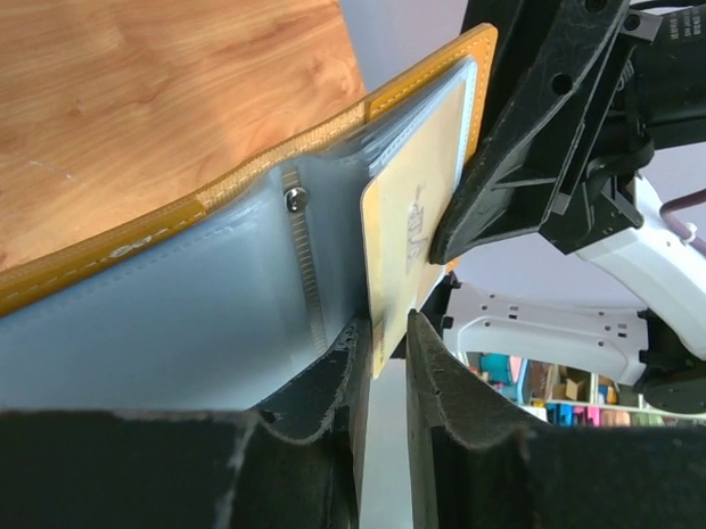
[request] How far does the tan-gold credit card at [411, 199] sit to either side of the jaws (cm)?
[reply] 0.6 cm to the right
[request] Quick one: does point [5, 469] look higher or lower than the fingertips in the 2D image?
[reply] lower
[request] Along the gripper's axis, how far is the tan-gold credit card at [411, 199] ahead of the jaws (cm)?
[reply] 1.6 cm
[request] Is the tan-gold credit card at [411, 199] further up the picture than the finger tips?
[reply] yes
